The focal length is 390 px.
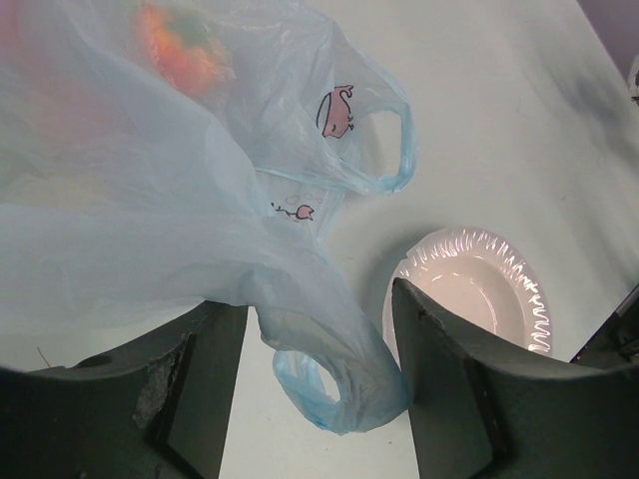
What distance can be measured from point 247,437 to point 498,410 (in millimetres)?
311

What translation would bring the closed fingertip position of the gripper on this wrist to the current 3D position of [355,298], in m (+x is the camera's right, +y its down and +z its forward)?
(0.032, 0.044, 0.234)

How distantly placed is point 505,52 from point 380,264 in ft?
1.235

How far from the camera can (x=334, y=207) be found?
1.277 feet

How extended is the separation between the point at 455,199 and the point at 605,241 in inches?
10.02

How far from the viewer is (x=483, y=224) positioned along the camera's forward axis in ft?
1.512

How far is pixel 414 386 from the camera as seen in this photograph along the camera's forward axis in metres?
0.116

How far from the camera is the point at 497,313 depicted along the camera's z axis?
0.424 meters

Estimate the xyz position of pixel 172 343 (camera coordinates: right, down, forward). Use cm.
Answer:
(-3.4, 2.4, 8.5)

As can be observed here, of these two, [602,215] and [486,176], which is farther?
[602,215]

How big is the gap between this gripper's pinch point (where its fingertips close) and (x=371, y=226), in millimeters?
264

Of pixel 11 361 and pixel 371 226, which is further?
pixel 371 226

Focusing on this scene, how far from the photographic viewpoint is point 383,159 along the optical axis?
430mm

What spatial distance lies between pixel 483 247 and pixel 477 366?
14.62 inches

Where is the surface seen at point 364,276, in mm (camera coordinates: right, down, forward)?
(40, 40, 391)

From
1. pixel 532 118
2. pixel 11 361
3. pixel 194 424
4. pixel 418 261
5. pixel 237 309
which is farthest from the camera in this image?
pixel 532 118

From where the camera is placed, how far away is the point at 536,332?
41.5 cm

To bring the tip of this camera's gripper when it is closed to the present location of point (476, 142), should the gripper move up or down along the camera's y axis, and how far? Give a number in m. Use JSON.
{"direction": "up", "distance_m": 0.136}

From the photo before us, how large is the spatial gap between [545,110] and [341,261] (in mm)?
394

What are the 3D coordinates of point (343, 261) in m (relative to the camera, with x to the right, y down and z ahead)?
(0.019, 0.025, 0.388)

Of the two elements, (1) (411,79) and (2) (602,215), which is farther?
(2) (602,215)

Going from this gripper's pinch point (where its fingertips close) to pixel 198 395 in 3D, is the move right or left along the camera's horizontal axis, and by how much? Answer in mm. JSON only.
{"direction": "left", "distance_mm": 29}

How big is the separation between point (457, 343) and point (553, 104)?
1.965 feet

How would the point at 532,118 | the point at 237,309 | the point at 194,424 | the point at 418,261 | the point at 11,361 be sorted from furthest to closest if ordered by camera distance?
1. the point at 532,118
2. the point at 418,261
3. the point at 11,361
4. the point at 237,309
5. the point at 194,424

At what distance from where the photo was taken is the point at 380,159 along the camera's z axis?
42.9 cm

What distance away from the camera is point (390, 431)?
0.367 m

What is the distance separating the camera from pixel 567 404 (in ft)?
0.153
